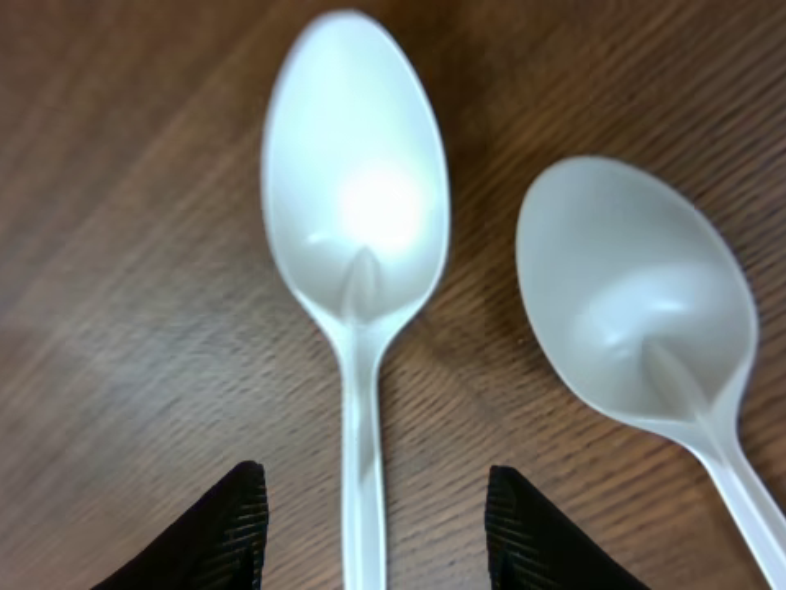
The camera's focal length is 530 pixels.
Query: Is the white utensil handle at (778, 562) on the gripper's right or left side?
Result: right
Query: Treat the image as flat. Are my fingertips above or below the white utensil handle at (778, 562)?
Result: The fingertips appear above the white utensil handle at (778, 562) in the image.
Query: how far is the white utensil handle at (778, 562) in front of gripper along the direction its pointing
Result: About 0.011 m, forward only.
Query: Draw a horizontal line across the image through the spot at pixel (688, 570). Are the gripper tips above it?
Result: Yes.
